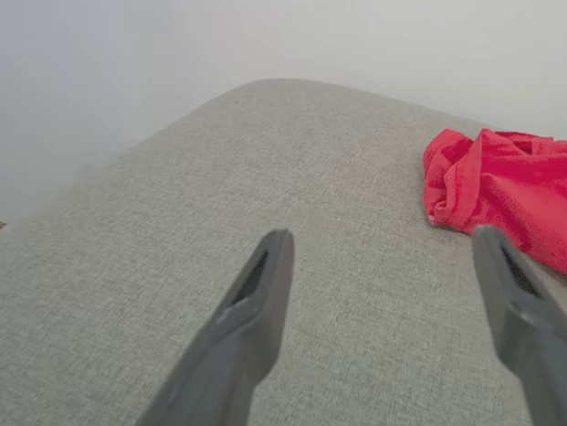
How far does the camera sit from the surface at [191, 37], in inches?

28 inches

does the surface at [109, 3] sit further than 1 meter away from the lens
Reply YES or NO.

NO

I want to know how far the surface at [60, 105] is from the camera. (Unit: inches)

31 inches

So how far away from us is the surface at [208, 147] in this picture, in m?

0.38 meters

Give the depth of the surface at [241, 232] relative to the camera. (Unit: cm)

30 centimeters

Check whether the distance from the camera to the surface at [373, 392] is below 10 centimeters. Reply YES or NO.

NO

